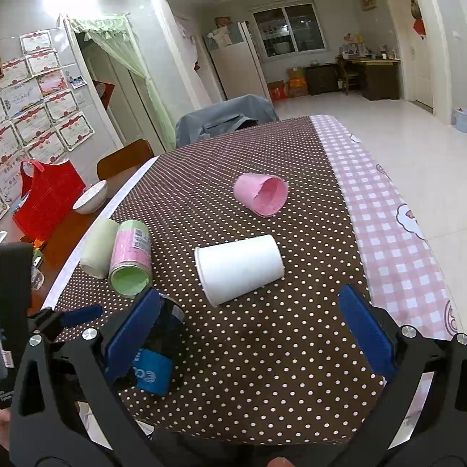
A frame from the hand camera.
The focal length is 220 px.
Operator: Is the pink cup seen at (261, 194) more than 4.6cm in width?
Robot: yep
Operator: I'd like the real length of the pink cup seen at (261, 194), please. Answer in cm.
Robot: 8.7
Operator: How far does the camera sit from the pink cup seen at (261, 194)? Answer in cm.
Robot: 33.9
Operator: What distance separates the white cup seen at (239, 268) from the camera? Answer in cm.
Robot: 22.8
